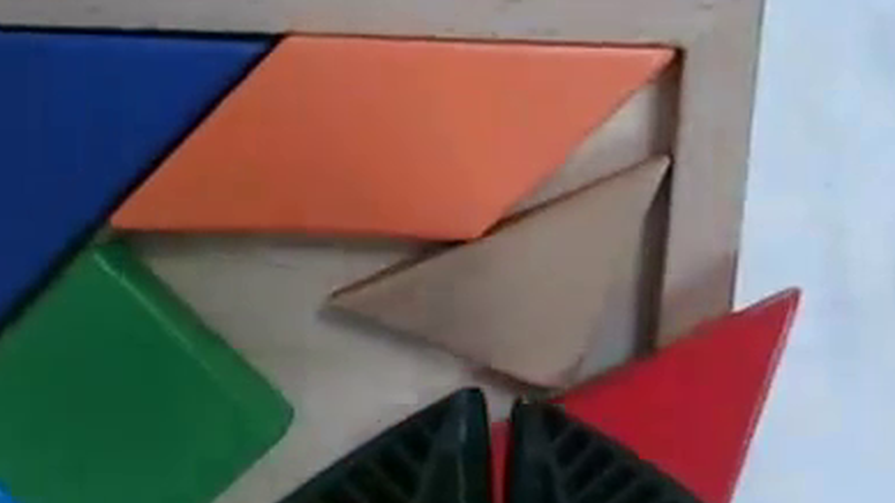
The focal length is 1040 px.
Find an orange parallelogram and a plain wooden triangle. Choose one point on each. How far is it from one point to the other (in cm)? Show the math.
Orange parallelogram: at (388, 137), depth ≈ 14.2 cm
Plain wooden triangle: at (529, 287), depth ≈ 14.9 cm
Gap in the image plane ≈ 2.8 cm
Depth gap = 14.9 − 14.2 = 0.7 cm
Straight-line distance = √(gap in the image plane² + depth gap²) = √(2.8² + 0.7²) = 2.9 cm
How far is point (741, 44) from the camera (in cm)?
13.9
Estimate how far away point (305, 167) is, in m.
0.143
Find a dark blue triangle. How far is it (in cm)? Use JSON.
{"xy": [8, 171], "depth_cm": 14.5}
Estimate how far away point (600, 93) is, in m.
0.141
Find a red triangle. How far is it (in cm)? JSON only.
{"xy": [681, 402], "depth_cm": 14.5}
